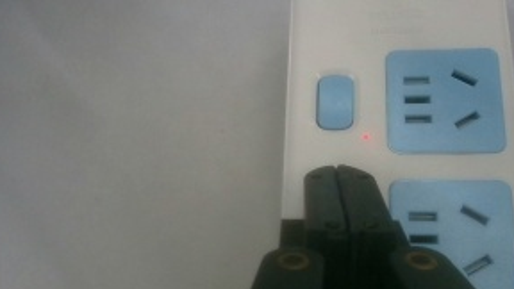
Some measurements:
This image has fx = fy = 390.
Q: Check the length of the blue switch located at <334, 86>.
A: 17 mm
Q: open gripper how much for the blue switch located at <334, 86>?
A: 11 mm
